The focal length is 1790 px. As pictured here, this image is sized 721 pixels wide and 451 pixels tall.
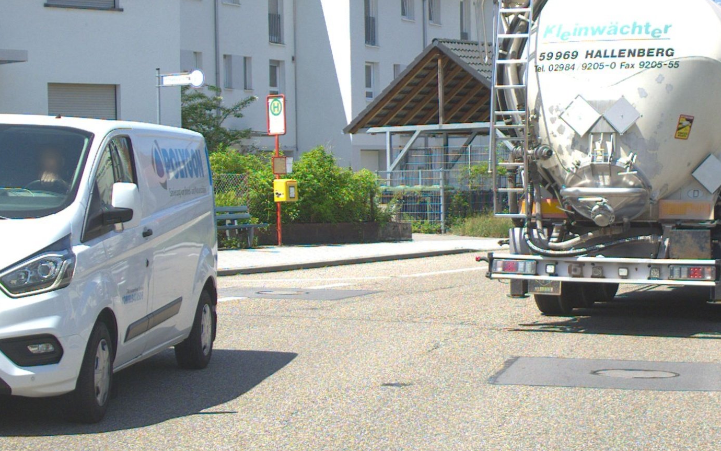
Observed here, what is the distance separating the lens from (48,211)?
11171 mm

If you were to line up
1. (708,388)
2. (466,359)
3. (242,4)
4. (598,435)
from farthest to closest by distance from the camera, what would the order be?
(242,4)
(466,359)
(708,388)
(598,435)

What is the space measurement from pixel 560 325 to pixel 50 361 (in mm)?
9135

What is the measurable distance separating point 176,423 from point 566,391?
336cm

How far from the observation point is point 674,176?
17698 millimetres

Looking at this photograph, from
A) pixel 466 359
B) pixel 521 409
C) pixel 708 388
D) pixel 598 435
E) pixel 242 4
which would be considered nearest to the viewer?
pixel 598 435

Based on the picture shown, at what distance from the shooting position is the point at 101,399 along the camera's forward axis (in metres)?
11.3

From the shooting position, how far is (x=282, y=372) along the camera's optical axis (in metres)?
14.4

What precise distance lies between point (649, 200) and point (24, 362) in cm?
857

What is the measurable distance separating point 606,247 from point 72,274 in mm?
7999

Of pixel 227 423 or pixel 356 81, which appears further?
pixel 356 81

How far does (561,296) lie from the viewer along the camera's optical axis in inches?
779

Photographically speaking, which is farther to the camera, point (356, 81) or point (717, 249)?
point (356, 81)

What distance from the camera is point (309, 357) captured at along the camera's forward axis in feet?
51.0

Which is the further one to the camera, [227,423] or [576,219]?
[576,219]

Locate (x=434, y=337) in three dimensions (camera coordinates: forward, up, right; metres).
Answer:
(17.52, -1.09, 0.73)

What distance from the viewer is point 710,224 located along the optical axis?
17797 mm

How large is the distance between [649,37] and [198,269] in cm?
599

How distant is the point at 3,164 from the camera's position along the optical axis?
1297cm

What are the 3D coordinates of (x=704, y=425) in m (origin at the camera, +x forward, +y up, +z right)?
(11.58, -1.28, 2.22)

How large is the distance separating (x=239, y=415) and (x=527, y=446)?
2154 mm

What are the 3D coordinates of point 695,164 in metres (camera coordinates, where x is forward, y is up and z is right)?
(17.78, 0.60, 3.32)

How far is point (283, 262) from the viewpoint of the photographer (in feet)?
97.5
